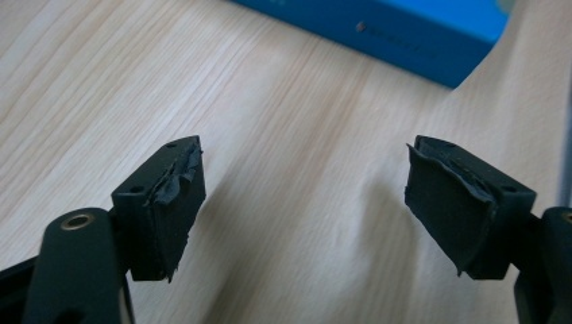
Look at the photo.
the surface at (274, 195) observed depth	0.108 meters
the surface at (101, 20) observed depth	0.140 meters
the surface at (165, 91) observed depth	0.124 meters
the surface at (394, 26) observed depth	0.114 meters
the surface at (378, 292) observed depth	0.095 meters
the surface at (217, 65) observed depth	0.130 meters
